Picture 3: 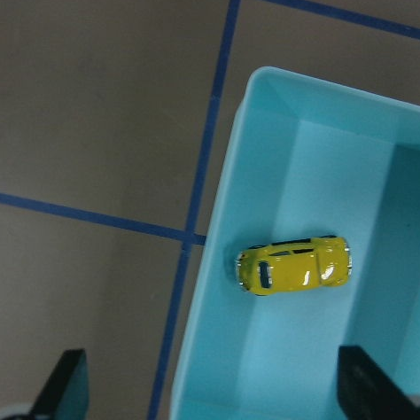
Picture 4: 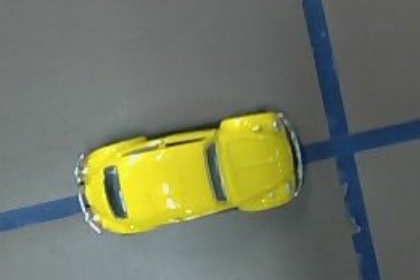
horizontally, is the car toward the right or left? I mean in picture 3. right
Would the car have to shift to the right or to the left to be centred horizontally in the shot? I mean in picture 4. right
